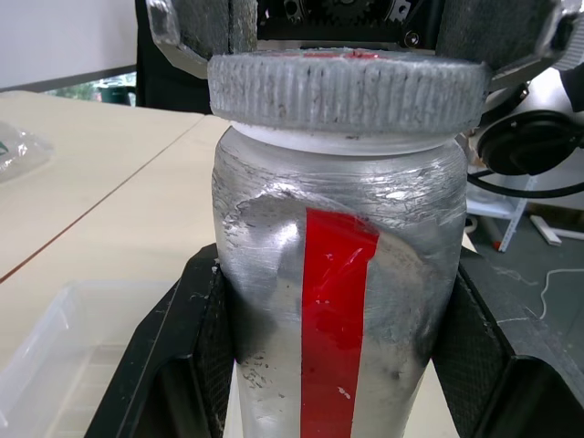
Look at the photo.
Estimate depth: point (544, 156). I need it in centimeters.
Somewhere near 24.4 cm.

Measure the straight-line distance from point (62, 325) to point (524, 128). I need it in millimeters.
The distance is about 312 mm.

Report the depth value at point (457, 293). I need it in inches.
I'd estimate 2.8 in.

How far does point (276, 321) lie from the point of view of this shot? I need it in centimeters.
Close to 6.8 cm.

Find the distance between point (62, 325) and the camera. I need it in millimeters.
It's about 206 mm away.

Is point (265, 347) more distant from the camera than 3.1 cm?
Yes

